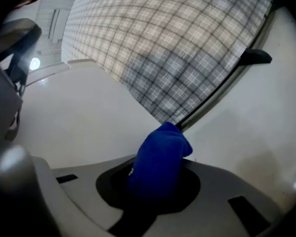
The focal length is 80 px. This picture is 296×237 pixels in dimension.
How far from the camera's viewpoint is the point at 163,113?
0.357 metres

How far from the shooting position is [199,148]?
0.669 feet

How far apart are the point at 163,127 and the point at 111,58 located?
1.466 ft

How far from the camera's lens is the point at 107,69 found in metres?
0.370

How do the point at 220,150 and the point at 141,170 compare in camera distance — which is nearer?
the point at 141,170

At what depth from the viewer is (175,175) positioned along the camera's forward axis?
6.3 centimetres

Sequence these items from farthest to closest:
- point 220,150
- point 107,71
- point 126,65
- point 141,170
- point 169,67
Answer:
point 107,71 > point 126,65 > point 169,67 > point 220,150 > point 141,170

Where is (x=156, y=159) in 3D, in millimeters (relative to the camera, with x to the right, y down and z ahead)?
(8, 39, 71)

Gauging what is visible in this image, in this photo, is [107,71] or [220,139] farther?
[107,71]

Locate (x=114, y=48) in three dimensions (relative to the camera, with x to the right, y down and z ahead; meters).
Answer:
(-0.175, -0.350, 0.296)

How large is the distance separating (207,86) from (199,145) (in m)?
0.210

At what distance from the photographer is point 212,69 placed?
7.42 inches

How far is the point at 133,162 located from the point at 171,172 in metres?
0.041

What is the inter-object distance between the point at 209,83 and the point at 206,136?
0.186 metres

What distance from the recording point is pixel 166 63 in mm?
255

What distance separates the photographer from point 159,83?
304 mm

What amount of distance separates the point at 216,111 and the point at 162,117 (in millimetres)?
228

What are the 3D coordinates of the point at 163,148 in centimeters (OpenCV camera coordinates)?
(1.6, 3.1, 7.8)

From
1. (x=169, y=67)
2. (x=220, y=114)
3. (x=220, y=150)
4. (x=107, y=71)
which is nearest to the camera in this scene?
(x=220, y=150)

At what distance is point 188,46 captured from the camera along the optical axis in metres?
0.188

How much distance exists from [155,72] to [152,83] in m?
0.050

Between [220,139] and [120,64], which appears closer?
[220,139]

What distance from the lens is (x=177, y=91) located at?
0.289 m
